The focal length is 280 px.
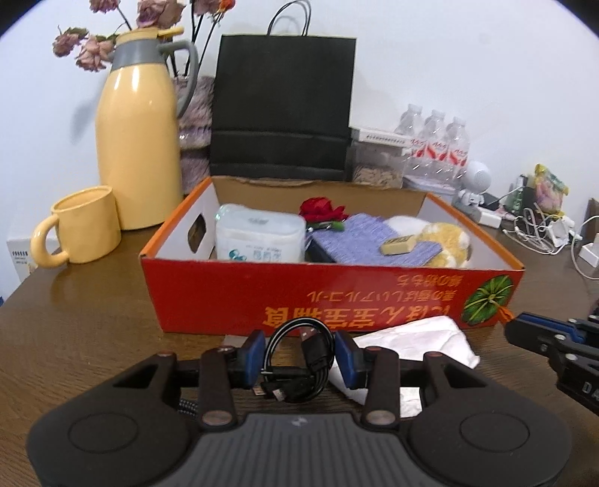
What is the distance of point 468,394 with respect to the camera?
6.2 cm

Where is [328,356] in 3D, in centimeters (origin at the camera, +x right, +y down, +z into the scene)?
(1.5, 4.6, 14.3)

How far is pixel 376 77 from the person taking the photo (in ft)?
1.616

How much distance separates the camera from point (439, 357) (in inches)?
3.69

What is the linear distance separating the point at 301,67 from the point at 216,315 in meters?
0.447

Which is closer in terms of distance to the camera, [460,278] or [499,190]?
[460,278]

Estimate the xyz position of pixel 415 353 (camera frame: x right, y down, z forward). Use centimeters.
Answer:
(8.3, 6.0, 18.2)

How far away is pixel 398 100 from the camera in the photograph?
520 millimetres

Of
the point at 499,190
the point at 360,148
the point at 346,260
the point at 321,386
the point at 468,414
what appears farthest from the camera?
the point at 499,190

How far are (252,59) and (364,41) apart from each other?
263 millimetres

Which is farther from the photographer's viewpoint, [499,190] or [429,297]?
[499,190]

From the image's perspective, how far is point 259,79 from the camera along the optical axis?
1.347 ft

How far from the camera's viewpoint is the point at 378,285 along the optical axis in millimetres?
190

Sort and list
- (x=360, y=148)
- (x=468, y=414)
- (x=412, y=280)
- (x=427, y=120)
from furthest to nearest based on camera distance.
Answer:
(x=427, y=120)
(x=360, y=148)
(x=412, y=280)
(x=468, y=414)

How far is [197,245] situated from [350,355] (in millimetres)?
216

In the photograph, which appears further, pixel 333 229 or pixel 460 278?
pixel 333 229

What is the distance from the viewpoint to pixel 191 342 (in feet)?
0.661

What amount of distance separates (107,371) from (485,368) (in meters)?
0.309

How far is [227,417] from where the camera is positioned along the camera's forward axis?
0.060 m

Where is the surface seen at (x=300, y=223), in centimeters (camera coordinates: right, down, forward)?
(0.0, -3.5, 20.5)

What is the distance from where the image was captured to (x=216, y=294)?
0.608 feet

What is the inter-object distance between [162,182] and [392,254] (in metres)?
0.331

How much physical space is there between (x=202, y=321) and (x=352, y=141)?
0.419 metres
